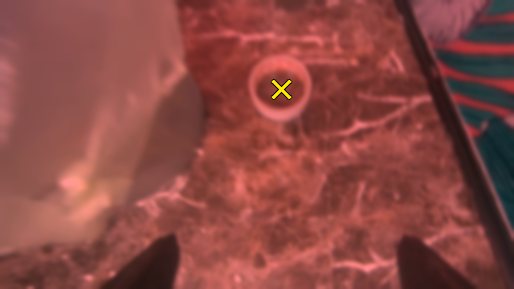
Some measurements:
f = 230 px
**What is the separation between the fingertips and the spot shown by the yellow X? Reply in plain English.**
The spot shown by the yellow X is located 280 mm from the end effector's fingertips.

